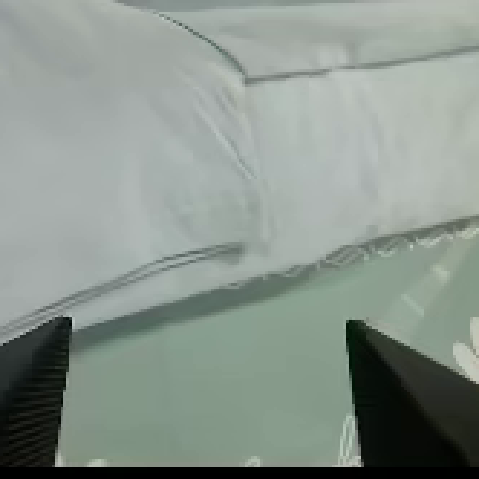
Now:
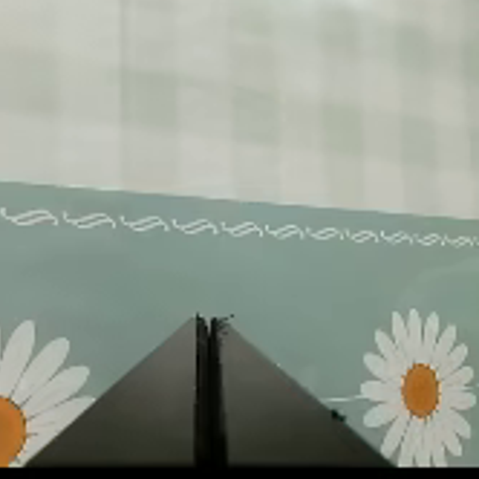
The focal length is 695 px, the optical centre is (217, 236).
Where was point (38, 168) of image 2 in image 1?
[41, 258]
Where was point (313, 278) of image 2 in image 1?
[382, 306]
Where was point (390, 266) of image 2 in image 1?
[466, 267]
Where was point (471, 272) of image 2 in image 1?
out of view
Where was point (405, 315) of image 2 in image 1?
out of view
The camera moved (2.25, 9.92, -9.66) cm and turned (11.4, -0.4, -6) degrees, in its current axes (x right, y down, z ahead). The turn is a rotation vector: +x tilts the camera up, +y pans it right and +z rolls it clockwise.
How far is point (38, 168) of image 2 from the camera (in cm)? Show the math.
Same point in image 1: (41, 258)
Lens distortion: small
Corrected for the turn = (41, 258) rotated by (-11.4, 0.4, 6) degrees = (33, 380)
Disparity in y = 380 - 168 = 212 px
Pixels from centre = 380 - 236 = 144 px
Depth = (focal length * move down - pixels from centre * move ahead) / disparity = (695 * 9.92 - 144 * (-9.66)) / 212 = (6894.4 - (-1391.04)) / 212 = 8285.44 / 212 = 39.1 cm
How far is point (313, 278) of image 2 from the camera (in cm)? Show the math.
Same point in image 1: (382, 306)
Lens distortion: small
Corrected for the turn = (382, 306) rotated by (-11.4, 0.4, 6) degrees = (378, 469)
Disparity in y = 469 - 278 = 191 px
Pixels from centre = 469 - 236 = 233 px
Depth = (focal length * move down - pixels from centre * move ahead) / disparity = (695 * 9.92 - 233 * (-9.66)) / 191 = (6894.4 - (-2250.78)) / 191 = 9145.18 / 191 = 47.9 cm
